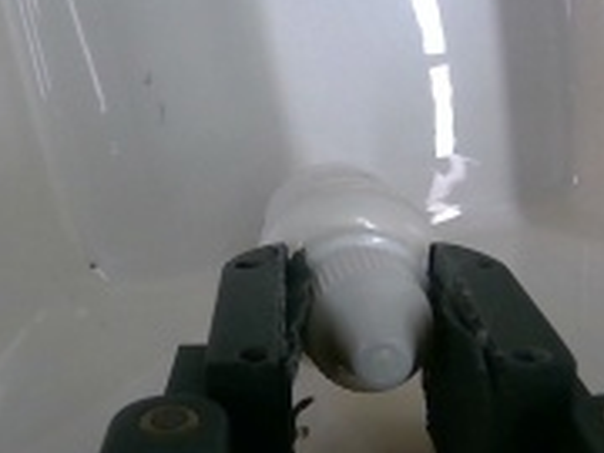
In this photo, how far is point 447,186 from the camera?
0.214 m

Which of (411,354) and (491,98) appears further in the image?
(491,98)

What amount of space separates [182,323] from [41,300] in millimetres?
41

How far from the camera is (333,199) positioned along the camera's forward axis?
0.128 meters

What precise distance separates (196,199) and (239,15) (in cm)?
5.3

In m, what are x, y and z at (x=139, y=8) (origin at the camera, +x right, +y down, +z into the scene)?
(-0.044, -0.059, 0.201)

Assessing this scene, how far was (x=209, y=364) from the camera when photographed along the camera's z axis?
0.251 ft

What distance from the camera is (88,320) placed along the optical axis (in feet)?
0.670

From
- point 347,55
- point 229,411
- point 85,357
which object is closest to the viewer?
point 229,411

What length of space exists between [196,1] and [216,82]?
0.072 ft

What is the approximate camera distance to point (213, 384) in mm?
77

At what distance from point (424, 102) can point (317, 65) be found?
0.106 feet

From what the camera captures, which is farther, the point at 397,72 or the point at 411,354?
the point at 397,72

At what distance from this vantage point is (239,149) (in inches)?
8.24

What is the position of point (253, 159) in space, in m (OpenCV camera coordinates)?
(-0.014, -0.019, 0.210)

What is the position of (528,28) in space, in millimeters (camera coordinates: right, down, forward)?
(63, -55, 207)

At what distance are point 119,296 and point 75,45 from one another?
7.2 centimetres

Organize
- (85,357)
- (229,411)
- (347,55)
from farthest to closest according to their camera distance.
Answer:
(347,55)
(85,357)
(229,411)

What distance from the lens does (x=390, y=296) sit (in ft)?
0.319

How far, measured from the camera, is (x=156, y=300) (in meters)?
0.211

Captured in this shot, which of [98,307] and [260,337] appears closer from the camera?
[260,337]

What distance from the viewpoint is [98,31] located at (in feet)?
0.662

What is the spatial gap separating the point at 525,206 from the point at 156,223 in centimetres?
10.8
